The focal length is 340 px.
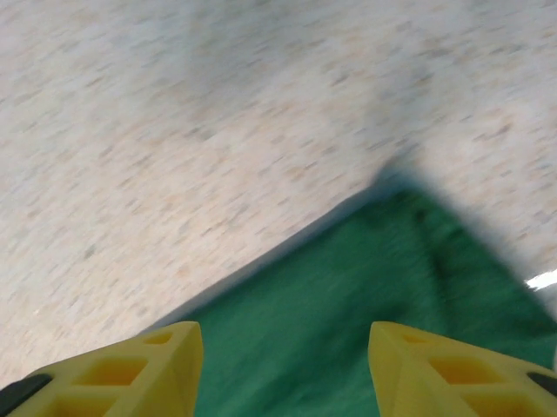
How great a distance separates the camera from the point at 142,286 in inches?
7.26

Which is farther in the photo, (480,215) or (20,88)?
(20,88)

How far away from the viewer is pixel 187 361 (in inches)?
3.22

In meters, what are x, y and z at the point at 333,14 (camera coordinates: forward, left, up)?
(0.119, -0.019, 0.070)

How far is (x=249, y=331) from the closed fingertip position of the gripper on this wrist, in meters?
0.086

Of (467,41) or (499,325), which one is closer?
(467,41)

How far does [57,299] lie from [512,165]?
24.5 centimetres

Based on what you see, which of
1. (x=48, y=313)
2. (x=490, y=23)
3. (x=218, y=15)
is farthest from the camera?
(x=48, y=313)

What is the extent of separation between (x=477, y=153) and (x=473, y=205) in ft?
0.065

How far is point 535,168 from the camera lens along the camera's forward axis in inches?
4.63

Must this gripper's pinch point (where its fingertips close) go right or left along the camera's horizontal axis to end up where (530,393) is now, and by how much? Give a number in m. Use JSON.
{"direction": "right", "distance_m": 0.041}

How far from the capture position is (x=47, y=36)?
0.494ft

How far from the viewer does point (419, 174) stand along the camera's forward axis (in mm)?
129

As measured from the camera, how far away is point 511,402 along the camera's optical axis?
0.189ft

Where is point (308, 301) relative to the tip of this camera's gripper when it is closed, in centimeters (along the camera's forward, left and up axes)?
(6.5, -1.2, -0.7)

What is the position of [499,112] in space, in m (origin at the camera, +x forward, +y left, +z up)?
(0.115, -0.075, 0.034)

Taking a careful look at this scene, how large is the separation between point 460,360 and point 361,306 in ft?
0.269

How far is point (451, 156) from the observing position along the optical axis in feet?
0.406

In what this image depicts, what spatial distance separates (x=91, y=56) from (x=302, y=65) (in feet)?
0.310

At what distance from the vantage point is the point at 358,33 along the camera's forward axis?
4.67 inches

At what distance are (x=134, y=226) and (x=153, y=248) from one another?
1.5 centimetres

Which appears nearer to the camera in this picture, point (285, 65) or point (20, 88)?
point (285, 65)

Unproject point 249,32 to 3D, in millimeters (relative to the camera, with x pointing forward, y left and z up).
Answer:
(128, 12, 68)

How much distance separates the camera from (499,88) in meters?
0.113

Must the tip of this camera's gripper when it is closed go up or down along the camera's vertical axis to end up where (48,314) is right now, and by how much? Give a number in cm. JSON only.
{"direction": "down", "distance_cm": 3.1}

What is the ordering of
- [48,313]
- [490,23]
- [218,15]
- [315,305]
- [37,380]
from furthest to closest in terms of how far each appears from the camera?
[48,313] > [315,305] > [218,15] > [490,23] > [37,380]

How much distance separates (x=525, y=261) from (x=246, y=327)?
0.412ft
